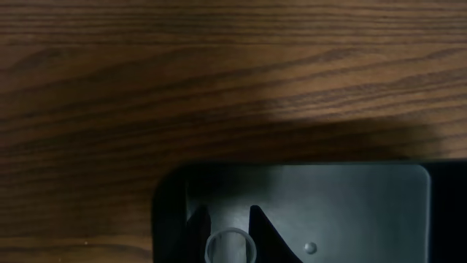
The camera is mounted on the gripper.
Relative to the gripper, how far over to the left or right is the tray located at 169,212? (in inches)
1.6 in to the left, approximately.
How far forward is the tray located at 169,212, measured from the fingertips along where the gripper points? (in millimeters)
Roughly 40 mm ahead of the tips.
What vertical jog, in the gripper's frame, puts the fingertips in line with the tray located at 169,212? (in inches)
Shift 1.6 in down.
